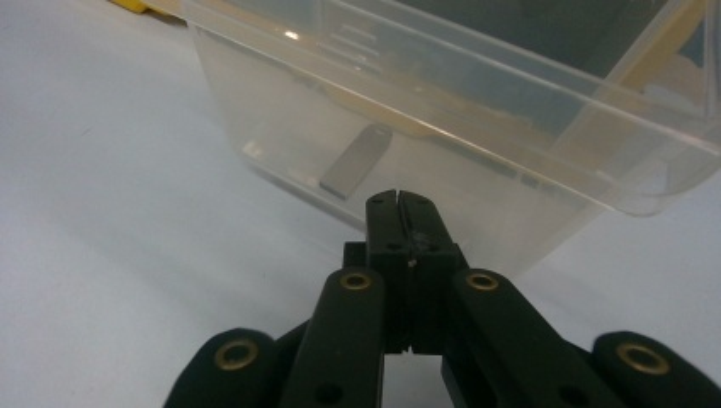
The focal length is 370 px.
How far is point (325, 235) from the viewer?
0.505 ft

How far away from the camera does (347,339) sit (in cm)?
5.9

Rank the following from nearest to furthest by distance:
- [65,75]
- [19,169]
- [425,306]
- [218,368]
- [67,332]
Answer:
[218,368] < [425,306] < [67,332] < [19,169] < [65,75]

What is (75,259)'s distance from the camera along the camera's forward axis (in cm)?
13.7

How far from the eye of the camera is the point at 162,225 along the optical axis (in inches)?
5.84

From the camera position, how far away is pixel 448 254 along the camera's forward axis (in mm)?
80

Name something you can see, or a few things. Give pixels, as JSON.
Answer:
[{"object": "small clear plastic drawer", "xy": [442, 119]}]

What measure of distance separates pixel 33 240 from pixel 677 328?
0.255 metres

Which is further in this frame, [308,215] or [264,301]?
[308,215]

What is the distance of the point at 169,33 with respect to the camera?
0.217 meters

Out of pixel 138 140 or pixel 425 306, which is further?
pixel 138 140

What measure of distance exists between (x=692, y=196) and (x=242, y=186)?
22.6 cm

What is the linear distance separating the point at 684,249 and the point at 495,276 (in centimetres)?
15.5

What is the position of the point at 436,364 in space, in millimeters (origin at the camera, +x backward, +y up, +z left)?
(-129, -56, -27)

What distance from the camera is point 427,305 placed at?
8.0cm

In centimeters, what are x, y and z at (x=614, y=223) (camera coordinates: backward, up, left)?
(-17.4, -0.9, -12.1)

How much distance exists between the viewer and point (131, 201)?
15.3 cm

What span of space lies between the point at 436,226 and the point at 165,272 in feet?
0.345
